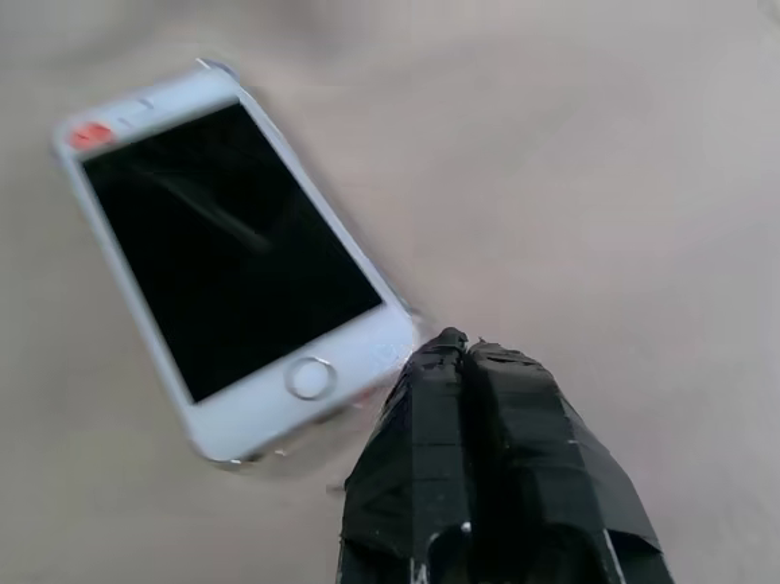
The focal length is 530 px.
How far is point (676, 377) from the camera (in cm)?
13.3
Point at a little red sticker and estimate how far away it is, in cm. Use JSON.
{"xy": [90, 135], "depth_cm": 17.0}
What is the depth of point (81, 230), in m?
0.159
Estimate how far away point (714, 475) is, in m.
0.123
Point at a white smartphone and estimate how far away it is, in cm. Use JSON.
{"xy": [311, 322], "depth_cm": 14.1}
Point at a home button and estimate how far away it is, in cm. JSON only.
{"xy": [311, 377], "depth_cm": 13.5}
